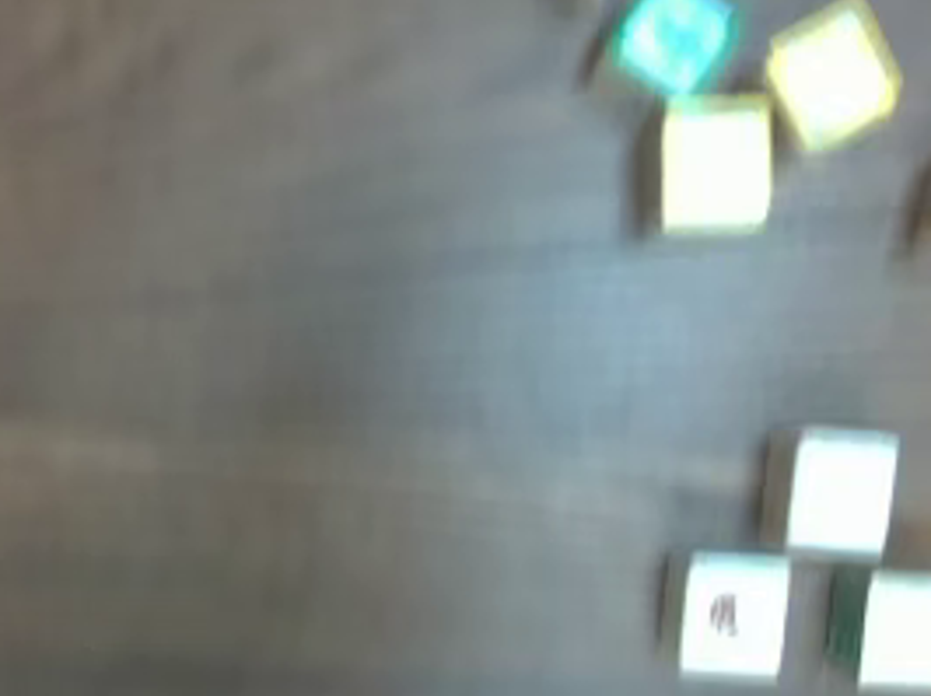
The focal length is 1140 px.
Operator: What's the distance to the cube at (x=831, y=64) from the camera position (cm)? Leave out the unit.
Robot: 31.8
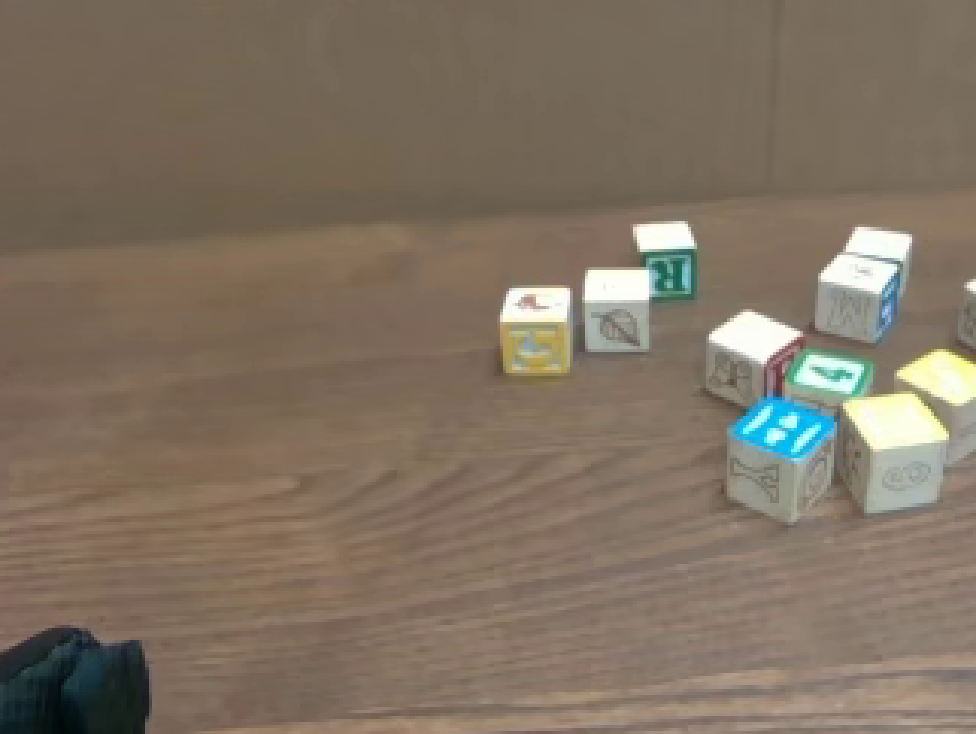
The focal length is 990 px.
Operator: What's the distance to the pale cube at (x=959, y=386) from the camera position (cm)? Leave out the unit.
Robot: 38.2
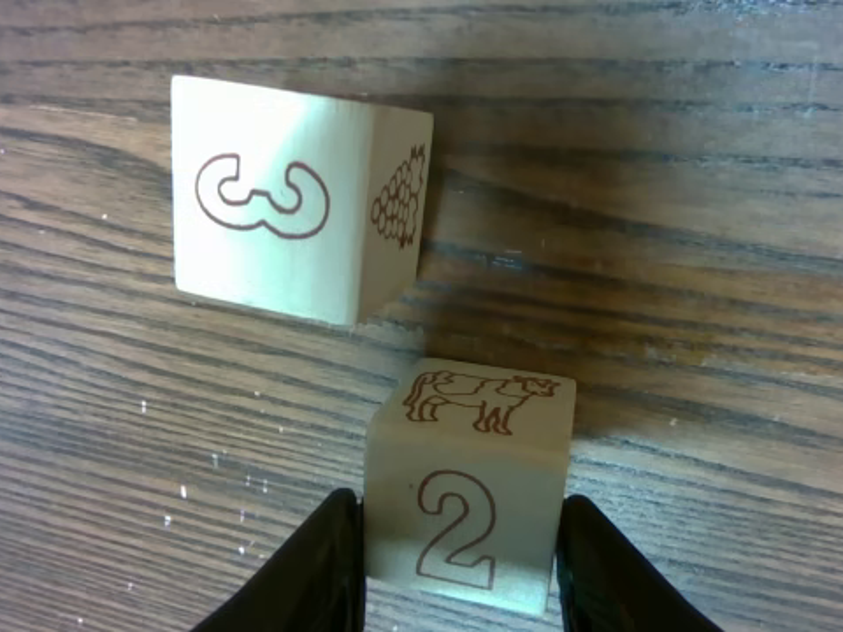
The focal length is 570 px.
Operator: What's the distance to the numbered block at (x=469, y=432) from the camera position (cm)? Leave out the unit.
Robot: 8.6
